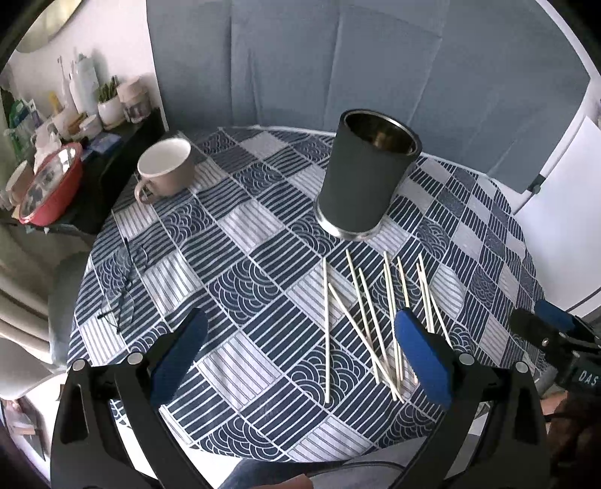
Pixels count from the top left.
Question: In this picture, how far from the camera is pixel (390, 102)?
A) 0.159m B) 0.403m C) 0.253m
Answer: B)

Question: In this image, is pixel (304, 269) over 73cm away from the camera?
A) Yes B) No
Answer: B)

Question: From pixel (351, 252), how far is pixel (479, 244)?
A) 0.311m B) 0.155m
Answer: A)

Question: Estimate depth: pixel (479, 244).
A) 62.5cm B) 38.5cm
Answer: B)

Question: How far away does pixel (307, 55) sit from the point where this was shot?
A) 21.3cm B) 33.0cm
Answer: B)

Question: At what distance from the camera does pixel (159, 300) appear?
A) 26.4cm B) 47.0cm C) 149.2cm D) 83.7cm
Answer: A)

